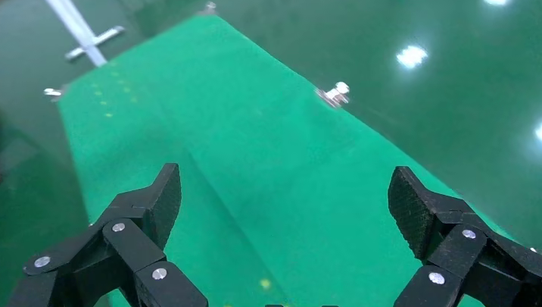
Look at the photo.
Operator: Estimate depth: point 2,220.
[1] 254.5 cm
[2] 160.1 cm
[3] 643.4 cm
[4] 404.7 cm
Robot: [2] 160.1 cm
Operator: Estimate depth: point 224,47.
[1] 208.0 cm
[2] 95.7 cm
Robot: [2] 95.7 cm
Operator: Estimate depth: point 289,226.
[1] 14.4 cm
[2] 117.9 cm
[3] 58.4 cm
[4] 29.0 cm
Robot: [3] 58.4 cm
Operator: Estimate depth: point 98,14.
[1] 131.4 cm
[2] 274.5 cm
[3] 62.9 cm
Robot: [2] 274.5 cm
